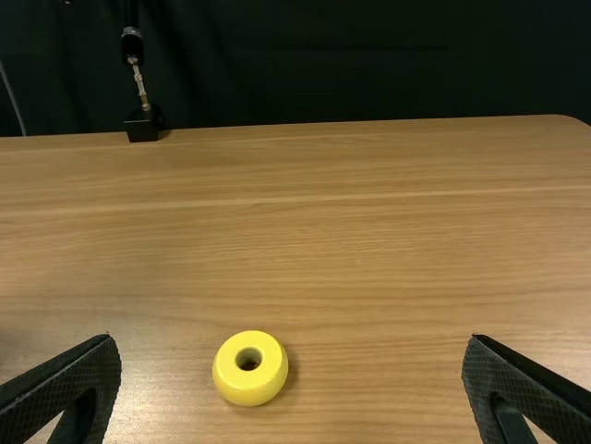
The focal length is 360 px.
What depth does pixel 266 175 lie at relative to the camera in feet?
1.533

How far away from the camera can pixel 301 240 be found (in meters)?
0.358

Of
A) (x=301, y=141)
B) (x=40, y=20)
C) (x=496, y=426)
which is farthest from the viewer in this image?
(x=40, y=20)

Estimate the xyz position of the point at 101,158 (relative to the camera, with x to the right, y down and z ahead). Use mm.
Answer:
(-280, -96, 529)

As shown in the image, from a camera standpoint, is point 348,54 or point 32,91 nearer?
point 348,54

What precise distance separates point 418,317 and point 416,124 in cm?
40.2

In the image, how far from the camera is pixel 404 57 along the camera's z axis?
63.7 cm

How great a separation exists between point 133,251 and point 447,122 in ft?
1.684

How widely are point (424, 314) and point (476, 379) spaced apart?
203mm

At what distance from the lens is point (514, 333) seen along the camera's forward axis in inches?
10.29

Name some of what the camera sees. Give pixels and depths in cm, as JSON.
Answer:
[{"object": "light brown wooden table", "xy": [369, 250], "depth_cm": 34.2}]

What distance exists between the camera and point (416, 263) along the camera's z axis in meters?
0.325

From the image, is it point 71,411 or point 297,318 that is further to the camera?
point 297,318

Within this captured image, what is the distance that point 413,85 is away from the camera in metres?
0.661

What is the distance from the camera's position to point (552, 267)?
31.3cm

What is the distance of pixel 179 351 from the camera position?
26.1 centimetres

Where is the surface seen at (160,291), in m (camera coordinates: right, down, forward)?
(-0.112, 0.059, 0.310)

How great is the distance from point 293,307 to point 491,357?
0.216 m
